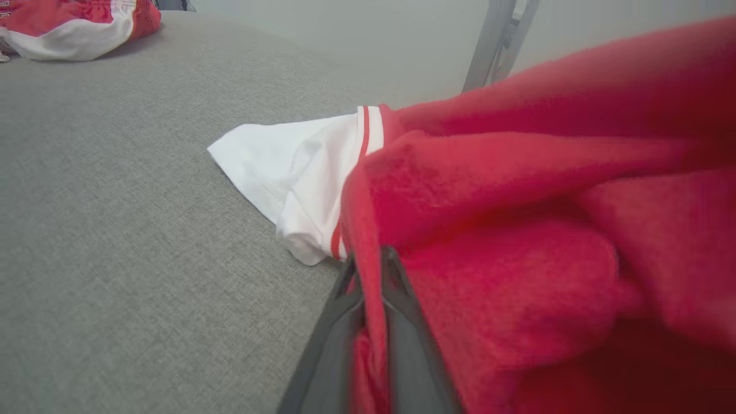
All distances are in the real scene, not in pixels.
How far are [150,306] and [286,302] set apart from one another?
0.057 meters

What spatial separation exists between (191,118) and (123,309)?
15.4cm

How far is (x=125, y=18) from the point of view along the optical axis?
10.42 inches

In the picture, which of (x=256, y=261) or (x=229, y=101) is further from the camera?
(x=229, y=101)

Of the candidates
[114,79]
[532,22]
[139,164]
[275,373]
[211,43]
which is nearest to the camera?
[275,373]

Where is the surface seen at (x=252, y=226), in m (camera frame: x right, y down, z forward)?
(-0.060, -0.002, 0.147)

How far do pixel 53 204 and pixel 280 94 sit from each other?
0.576 feet

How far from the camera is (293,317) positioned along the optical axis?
119 mm

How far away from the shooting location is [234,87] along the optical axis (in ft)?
0.819

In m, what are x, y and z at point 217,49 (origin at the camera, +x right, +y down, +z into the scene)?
(-0.174, -0.207, 0.320)

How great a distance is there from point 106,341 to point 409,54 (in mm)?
640

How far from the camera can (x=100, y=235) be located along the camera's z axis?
0.139 meters

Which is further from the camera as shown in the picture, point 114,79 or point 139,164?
point 114,79

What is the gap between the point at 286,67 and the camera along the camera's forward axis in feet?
0.982

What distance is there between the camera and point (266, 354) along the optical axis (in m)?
0.110

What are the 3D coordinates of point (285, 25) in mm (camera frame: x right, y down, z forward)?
(-210, -520, 711)

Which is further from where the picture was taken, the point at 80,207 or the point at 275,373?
the point at 80,207

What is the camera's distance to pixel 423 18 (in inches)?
20.36

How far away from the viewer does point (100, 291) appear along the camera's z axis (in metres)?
0.120

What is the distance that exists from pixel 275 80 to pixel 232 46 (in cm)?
12.3

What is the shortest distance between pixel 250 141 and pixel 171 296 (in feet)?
0.320

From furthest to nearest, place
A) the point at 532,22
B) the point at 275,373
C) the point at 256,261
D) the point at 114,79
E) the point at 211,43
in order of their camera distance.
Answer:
the point at 532,22
the point at 211,43
the point at 114,79
the point at 256,261
the point at 275,373

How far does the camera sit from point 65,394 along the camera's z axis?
0.094 meters
